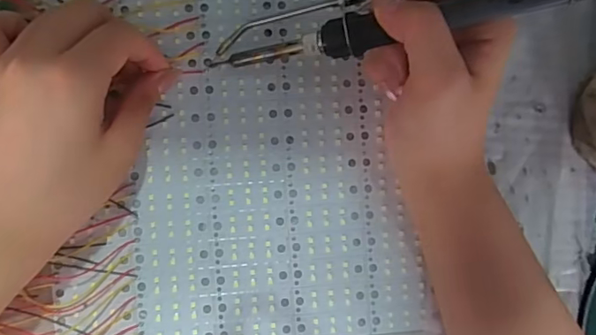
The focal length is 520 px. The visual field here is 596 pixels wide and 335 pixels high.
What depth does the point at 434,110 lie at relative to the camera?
0.245 meters

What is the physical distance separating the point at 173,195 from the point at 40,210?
0.085 meters

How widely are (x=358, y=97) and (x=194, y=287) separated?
0.150 m

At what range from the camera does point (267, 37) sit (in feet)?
1.027

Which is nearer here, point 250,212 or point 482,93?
point 482,93

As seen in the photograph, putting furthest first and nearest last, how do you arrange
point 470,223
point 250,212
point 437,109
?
point 250,212 → point 470,223 → point 437,109

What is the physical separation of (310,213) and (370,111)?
0.071 meters

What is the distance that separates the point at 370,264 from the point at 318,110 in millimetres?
98

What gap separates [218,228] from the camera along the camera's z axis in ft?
1.007

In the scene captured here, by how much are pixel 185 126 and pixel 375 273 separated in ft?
0.474

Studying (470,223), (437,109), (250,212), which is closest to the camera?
(437,109)

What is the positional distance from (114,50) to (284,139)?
11.2 cm

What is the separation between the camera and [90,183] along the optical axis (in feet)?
0.804

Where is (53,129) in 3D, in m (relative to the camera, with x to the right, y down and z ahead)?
(-0.109, -0.017, 0.225)

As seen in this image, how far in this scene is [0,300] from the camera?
234mm

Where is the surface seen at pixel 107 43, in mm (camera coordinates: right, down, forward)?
(-90, -58, 241)

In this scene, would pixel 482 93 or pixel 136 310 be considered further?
pixel 136 310

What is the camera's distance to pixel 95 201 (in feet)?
0.827

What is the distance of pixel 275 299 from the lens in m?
0.312

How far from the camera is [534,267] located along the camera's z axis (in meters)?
0.293

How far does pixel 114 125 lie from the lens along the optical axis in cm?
26.2

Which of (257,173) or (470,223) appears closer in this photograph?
(470,223)

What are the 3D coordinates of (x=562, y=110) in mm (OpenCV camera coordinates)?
(163, -35, 342)
